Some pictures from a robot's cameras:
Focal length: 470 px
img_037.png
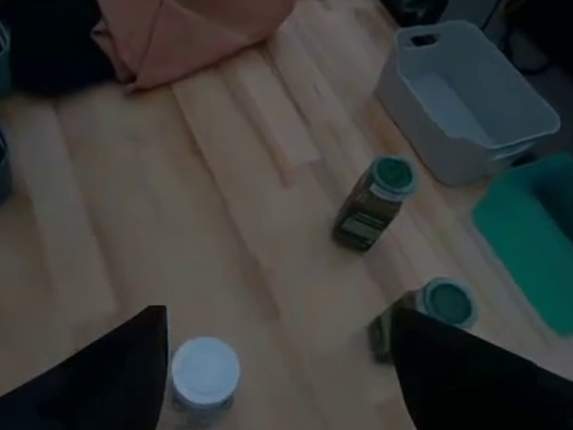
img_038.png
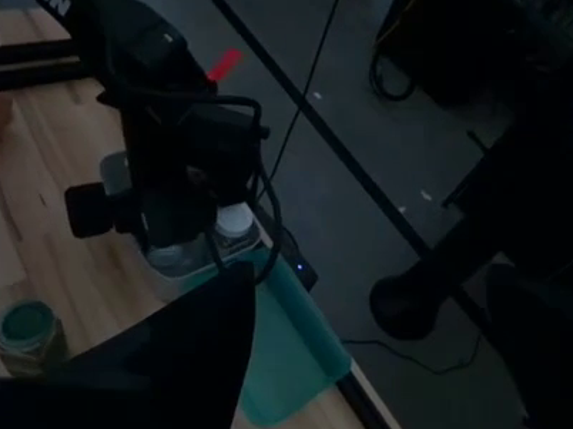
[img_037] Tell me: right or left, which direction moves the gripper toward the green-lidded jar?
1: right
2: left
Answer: 1
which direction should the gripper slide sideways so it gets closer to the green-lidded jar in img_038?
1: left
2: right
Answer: 1
